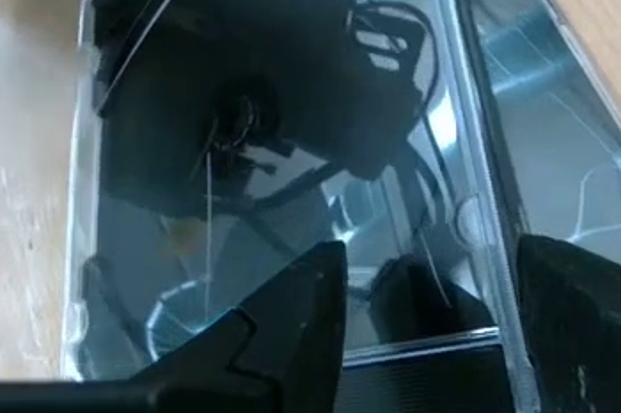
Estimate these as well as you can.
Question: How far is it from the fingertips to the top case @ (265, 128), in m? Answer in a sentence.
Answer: The separation between the fingertips and the top case @ (265, 128) measures 0.078 m.

